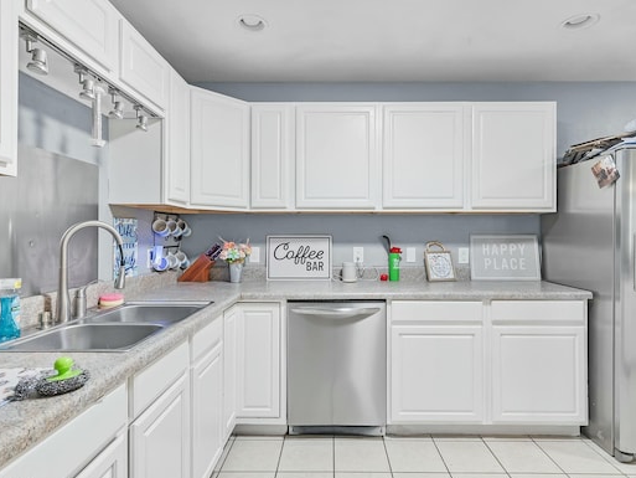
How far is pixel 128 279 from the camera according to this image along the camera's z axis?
2.37 m

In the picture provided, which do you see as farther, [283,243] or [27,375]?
[283,243]

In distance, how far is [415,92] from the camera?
307cm

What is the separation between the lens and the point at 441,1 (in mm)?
2035

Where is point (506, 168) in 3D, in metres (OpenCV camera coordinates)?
(1.26, -0.47, 2.72)

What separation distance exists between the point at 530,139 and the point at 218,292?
2.26 m

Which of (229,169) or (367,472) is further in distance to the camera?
(229,169)

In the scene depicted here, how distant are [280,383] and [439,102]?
83.3 inches

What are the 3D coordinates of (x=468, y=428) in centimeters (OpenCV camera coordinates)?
(92, 116, 247)

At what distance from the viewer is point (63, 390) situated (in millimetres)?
899

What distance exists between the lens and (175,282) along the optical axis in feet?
9.73

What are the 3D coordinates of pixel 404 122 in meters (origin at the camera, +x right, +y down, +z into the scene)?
(0.59, -0.79, 2.76)

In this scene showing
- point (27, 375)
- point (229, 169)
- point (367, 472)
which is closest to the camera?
point (27, 375)

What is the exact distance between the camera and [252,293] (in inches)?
96.9

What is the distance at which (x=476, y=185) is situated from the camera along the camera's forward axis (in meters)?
2.74

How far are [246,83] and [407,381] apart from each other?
7.85ft

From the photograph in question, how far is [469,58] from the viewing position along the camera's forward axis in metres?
2.67

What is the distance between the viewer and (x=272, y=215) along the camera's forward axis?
3.11 m

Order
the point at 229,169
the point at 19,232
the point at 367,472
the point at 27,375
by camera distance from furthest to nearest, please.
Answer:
1. the point at 229,169
2. the point at 367,472
3. the point at 19,232
4. the point at 27,375

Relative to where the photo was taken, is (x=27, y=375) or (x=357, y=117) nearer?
(x=27, y=375)

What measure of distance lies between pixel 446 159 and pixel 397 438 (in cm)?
181

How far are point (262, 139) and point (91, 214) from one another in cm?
117

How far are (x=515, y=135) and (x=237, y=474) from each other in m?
2.64
